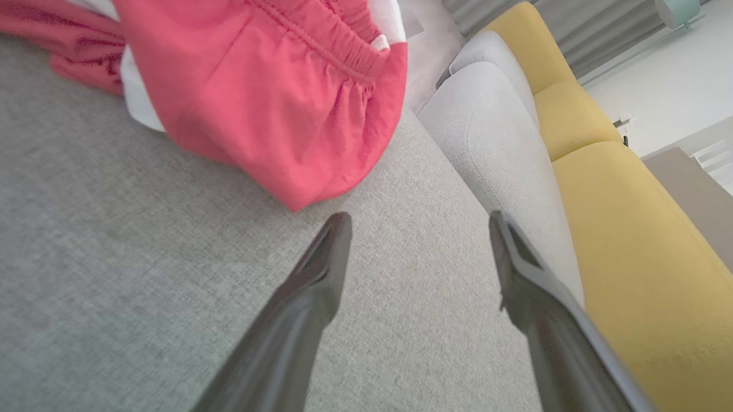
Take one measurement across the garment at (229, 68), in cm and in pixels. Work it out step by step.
Physical span ≈ 17.0 cm
Endpoints: (54, 68), (407, 68)
Span in pixels = 407 − 54 = 353 px
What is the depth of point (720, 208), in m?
1.289
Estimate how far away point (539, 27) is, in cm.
269.9
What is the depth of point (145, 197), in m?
0.127
